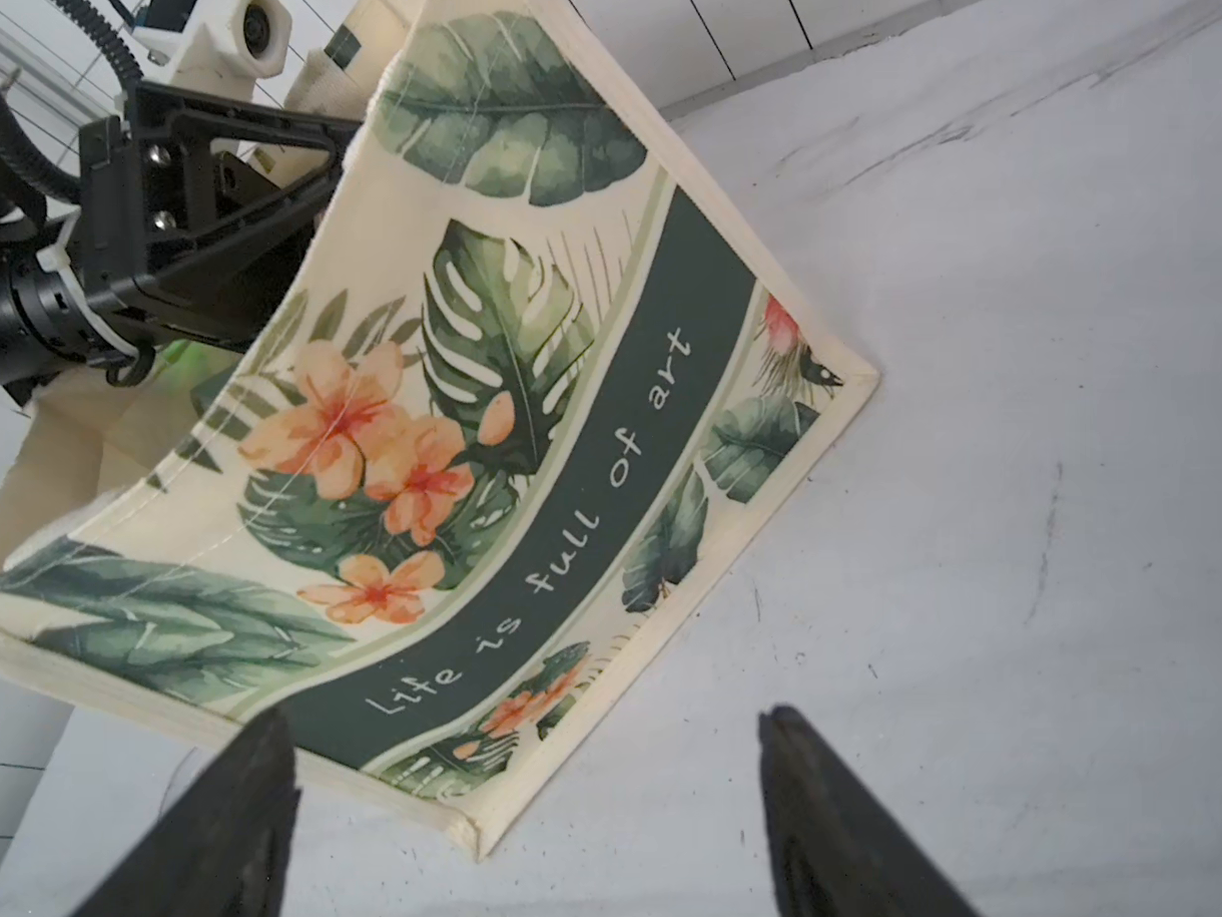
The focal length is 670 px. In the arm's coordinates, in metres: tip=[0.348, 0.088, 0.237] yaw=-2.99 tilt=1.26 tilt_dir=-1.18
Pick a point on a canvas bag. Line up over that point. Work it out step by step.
Canvas bag: pixel (542, 387)
Spot straight below the gripper: (920, 887)
Gap right in the picture: about -0.045 m
Gap up in the picture: about 0.123 m
Picture right, in the arm's axes = (cos(yaw), sin(yaw)) = (cos(-2.99), sin(-2.99)) = (-0.989, -0.151)
Picture up, in the arm's axes = (-sin(yaw), cos(yaw)) = (0.151, -0.989)
Move = gap right * picture right + gap up * picture up = -0.045 * (-0.989, -0.151) + 0.123 * (0.151, -0.989) = (0.063, -0.115) m
Goal = tip + move = (0.348, 0.088) + (0.063, -0.115) = (0.411, -0.027) m
Length of the move = sqrt(0.063^2 + (-0.115)^2) = 0.131 m
Lined up already (within 0.02 m)? 0.131 >= 0.02, so no
